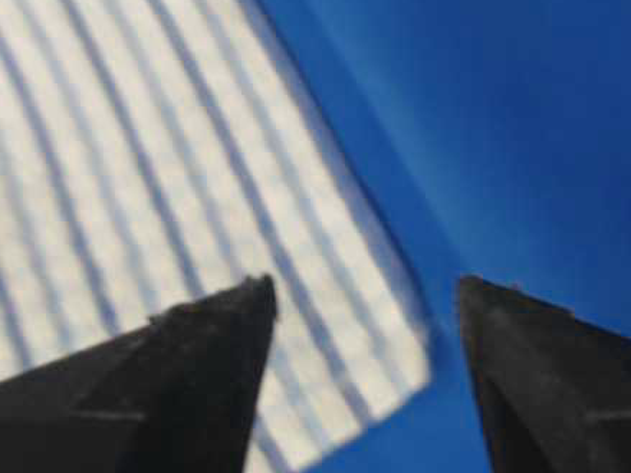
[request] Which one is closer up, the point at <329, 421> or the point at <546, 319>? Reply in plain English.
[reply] Looks like the point at <546, 319>.
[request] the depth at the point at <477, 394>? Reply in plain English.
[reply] The depth is 0.138 meters.
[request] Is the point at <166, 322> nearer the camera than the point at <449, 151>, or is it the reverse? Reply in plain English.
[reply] That's the point at <166, 322>.
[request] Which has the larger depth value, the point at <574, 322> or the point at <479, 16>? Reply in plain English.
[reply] The point at <479, 16> is further.
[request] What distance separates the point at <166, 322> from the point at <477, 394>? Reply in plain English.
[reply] My estimate is 0.048 meters.
